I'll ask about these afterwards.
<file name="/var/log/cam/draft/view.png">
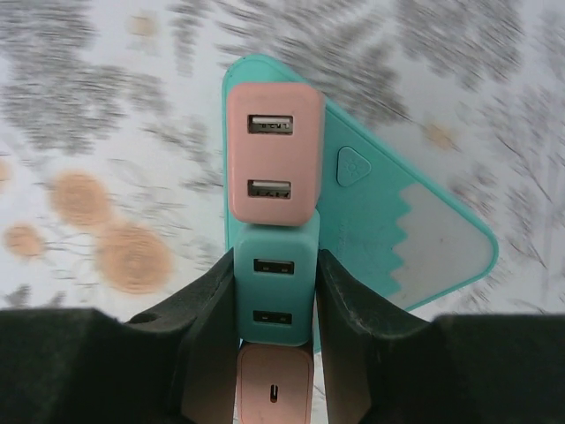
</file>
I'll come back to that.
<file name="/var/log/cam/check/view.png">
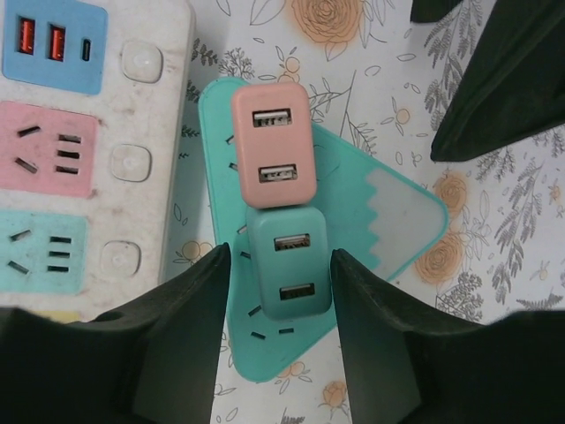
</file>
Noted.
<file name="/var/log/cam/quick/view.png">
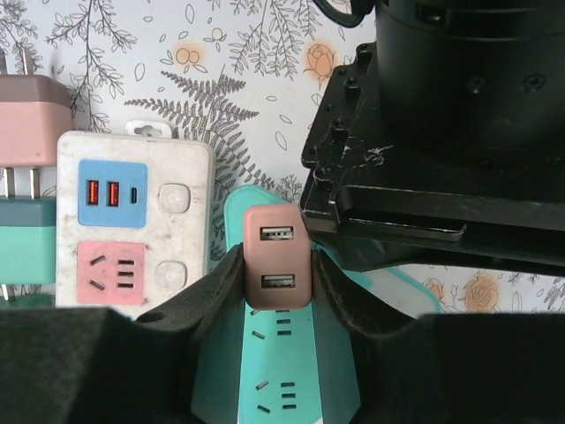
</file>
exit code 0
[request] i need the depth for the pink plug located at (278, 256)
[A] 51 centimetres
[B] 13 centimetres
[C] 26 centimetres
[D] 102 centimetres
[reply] B
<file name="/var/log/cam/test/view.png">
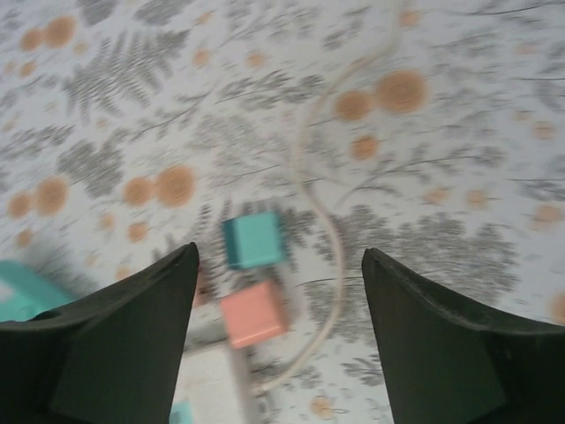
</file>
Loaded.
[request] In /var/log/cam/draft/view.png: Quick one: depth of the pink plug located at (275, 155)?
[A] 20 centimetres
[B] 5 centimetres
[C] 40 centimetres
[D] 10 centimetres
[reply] D
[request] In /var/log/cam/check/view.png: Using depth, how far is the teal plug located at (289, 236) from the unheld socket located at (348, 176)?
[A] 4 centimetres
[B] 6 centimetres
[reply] B
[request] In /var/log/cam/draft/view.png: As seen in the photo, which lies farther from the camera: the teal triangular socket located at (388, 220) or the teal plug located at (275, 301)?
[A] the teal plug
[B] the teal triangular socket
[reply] B
